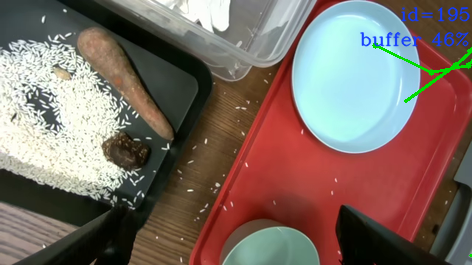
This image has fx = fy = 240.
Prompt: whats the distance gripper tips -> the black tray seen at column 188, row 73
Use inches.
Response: 7.9 inches

